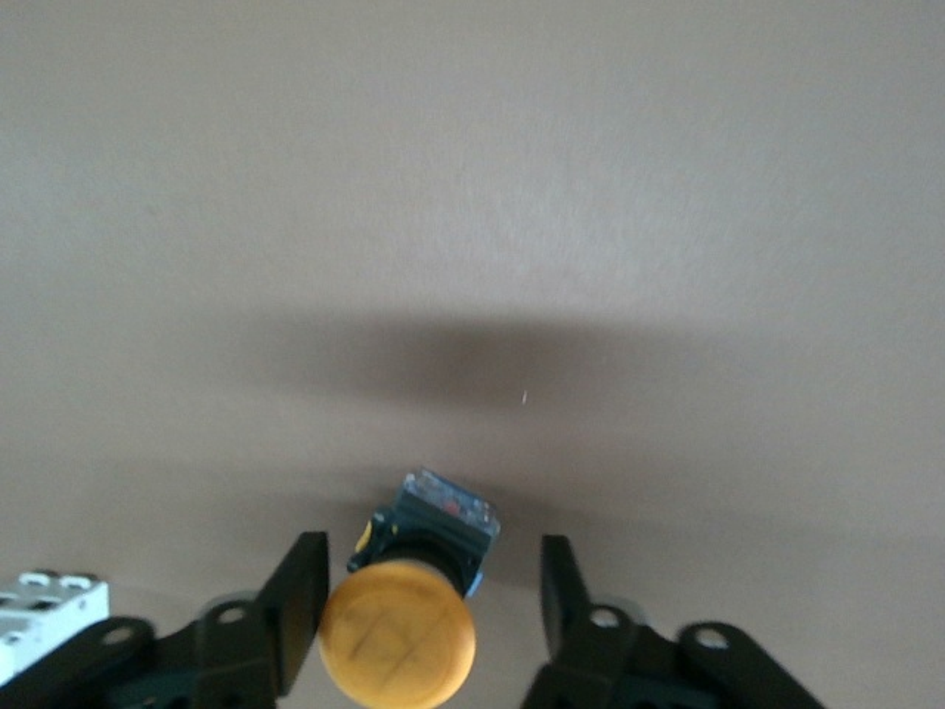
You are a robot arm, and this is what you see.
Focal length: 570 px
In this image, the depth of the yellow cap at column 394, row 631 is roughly 13 cm.
